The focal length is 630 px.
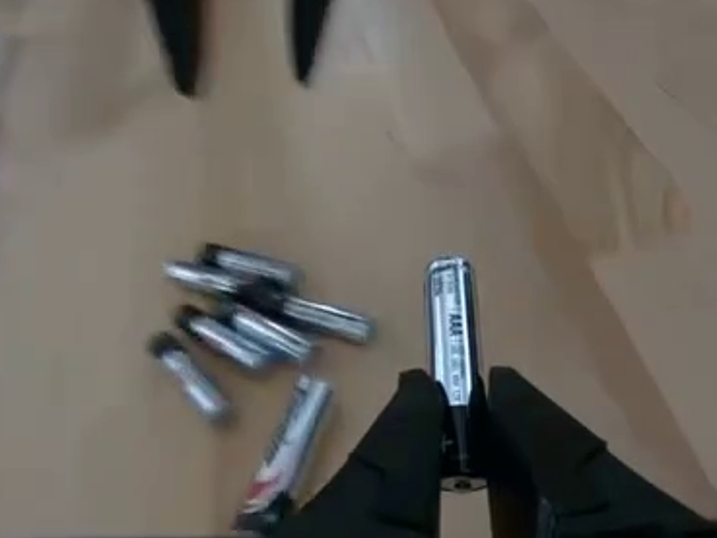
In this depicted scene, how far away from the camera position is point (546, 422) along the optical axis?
8.2 centimetres

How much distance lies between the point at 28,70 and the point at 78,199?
0.154 meters

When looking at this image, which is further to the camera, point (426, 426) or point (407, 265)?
point (407, 265)

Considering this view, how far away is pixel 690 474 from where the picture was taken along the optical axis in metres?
0.166

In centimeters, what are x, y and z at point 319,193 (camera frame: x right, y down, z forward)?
(-1.7, -3.2, 27.4)

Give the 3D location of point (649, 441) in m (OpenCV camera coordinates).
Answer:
(0.083, 0.049, 0.174)

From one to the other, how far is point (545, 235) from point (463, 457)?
0.159 meters

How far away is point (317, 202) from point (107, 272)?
3.62 inches

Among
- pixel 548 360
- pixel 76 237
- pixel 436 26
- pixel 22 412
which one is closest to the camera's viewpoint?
pixel 548 360

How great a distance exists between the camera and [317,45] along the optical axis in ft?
0.553

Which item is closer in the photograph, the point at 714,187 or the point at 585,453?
the point at 585,453

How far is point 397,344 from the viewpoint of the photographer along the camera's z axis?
21.3cm

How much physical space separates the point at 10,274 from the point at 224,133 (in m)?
0.117

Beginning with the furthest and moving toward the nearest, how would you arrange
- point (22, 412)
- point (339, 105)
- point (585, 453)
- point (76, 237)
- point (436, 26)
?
point (436, 26) > point (339, 105) > point (76, 237) > point (22, 412) > point (585, 453)

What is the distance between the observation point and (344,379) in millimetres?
208

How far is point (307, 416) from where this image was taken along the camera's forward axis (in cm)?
18.8

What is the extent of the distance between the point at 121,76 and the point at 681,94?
0.302m

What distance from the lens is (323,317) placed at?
0.712ft

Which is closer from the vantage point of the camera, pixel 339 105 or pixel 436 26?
pixel 339 105

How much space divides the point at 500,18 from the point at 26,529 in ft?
1.047

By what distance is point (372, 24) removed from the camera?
1.201 ft

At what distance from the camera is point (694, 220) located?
0.226 metres

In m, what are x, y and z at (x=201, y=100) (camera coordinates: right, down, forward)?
(-0.084, -0.090, 0.344)
